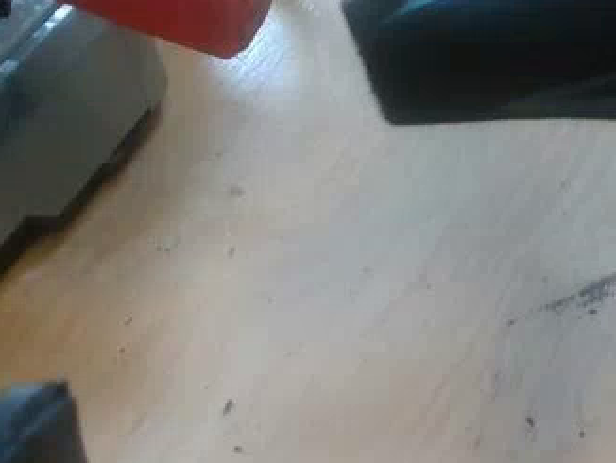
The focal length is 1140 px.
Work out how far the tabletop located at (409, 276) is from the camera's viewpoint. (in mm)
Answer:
roughly 357 millimeters
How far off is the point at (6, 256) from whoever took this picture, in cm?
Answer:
roughly 35.6 centimeters
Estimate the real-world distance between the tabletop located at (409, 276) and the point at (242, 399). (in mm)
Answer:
roughly 68 millimeters
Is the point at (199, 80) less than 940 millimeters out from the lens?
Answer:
yes
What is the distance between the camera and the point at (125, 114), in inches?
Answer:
roughly 14.6 inches
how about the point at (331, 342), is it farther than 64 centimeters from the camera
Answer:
no
